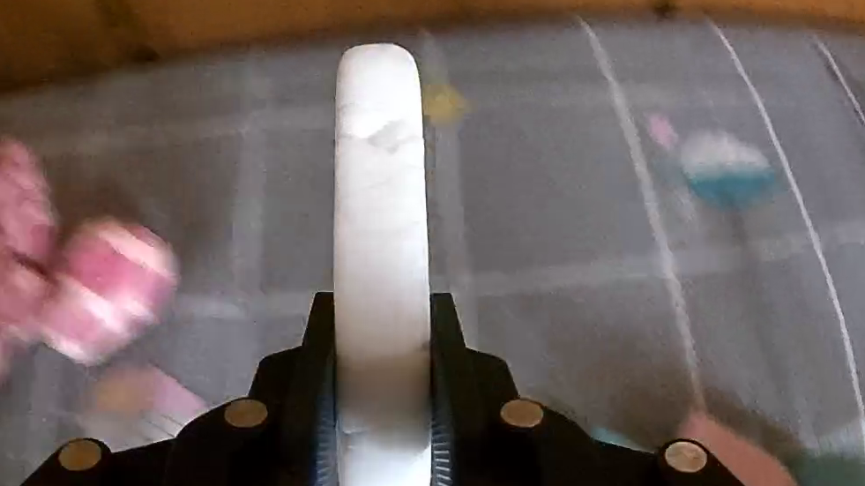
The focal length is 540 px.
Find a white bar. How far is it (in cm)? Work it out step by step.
Pixel: (381, 220)
Edges: (332, 278), (429, 278)
Size in the image = 429 − 332 = 97 px
True size ≈ 1.9 cm
Depth = focal length × true size ÷ size in the image = 540 × 1.9 ÷ 97 = 10.6 cm
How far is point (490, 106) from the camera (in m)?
0.292
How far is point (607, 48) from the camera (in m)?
0.316
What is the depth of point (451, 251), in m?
0.247
